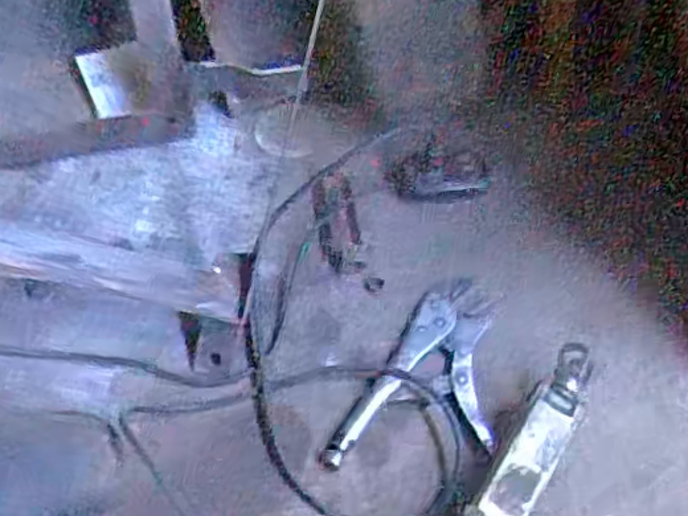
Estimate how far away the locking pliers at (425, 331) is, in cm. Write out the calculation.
Edge pixels: (469, 280), (325, 467)
Physical size across the line of sight ~ 20.4 cm
Size in the image = sqrt((469 - 325)**2 + (467 - 280)**2) = 236 px
Focal length ~ 740 px
Distance from the camera = focal length * physical size / size in the image = 740 * 20.4 / 236 = 64.0 cm
